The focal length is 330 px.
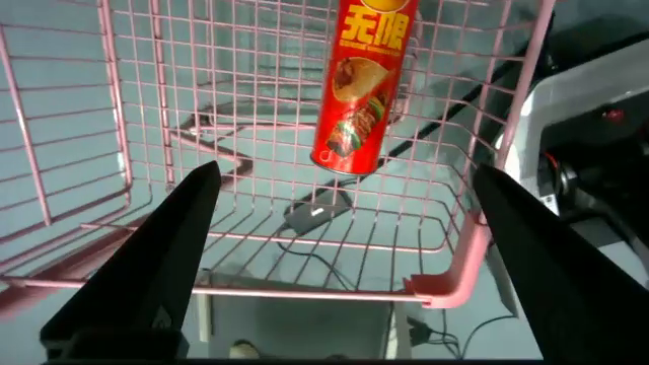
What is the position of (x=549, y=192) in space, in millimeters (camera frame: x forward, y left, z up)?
(744, -511, -15)

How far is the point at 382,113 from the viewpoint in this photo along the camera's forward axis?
0.284 meters

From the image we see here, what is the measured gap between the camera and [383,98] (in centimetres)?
27.8

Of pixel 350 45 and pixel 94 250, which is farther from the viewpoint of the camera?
pixel 94 250

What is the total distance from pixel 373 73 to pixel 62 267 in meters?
0.359

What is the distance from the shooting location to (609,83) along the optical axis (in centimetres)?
62.2

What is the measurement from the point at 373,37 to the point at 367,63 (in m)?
0.020

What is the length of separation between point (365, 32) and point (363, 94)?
0.047 metres

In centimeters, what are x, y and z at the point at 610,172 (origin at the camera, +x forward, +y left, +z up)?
(68.3, -60.0, 2.6)

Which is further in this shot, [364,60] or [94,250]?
[94,250]

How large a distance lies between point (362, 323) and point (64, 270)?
1.126 meters

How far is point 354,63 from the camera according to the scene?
0.264 metres

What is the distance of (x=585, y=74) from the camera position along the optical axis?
2.024 feet

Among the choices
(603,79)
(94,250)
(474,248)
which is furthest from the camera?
(603,79)

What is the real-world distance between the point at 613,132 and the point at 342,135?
688 mm

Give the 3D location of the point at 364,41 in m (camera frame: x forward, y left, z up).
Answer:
(0.255, -0.030, 0.114)

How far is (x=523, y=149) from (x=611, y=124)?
16.5 cm

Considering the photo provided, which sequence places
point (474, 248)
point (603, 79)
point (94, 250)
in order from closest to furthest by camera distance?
point (474, 248)
point (94, 250)
point (603, 79)

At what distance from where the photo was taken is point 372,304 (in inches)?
48.68

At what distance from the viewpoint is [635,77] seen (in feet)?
2.014

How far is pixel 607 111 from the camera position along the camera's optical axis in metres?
0.644

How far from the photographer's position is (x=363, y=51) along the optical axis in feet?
0.848
